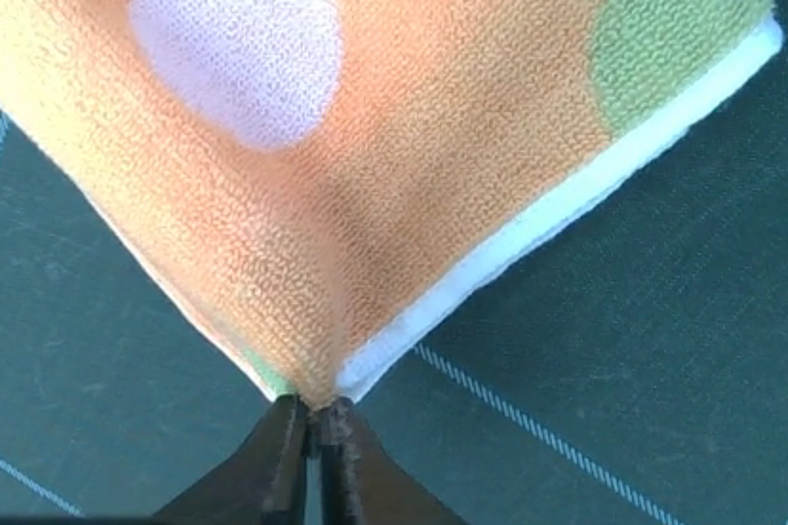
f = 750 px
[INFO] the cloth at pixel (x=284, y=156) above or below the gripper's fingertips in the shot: above
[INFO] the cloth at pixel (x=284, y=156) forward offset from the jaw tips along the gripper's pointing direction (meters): 0.04
